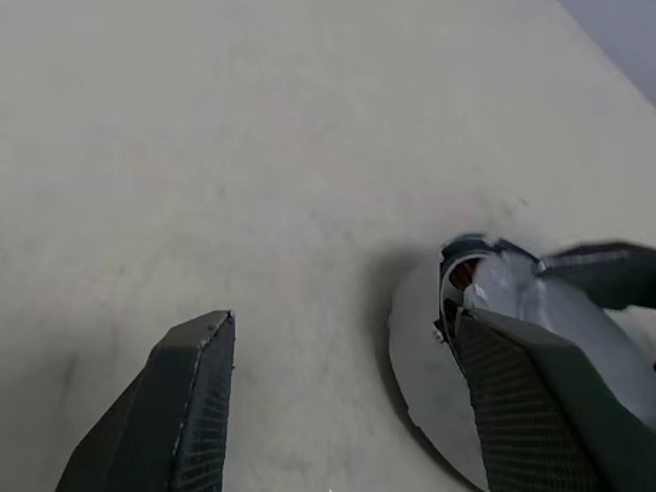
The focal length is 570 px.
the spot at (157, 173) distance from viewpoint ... 17.6 cm.
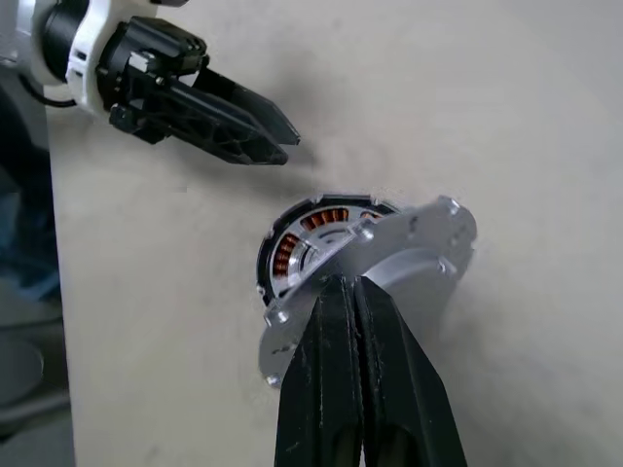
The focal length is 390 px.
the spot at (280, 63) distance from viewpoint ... 30.9 cm.
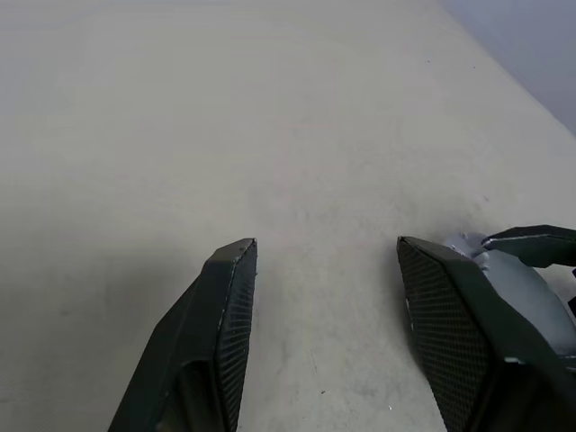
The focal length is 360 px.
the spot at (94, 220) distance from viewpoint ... 13.8 cm.
